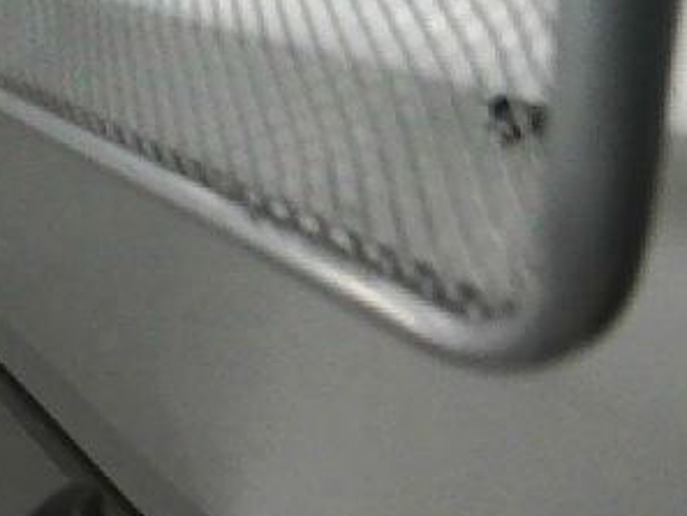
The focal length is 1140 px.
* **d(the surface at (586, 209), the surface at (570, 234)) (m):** 0.003
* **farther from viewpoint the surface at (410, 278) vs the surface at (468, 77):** surface at (468, 77)
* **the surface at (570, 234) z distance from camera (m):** 0.096
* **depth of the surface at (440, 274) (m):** 0.133
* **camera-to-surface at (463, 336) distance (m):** 0.113
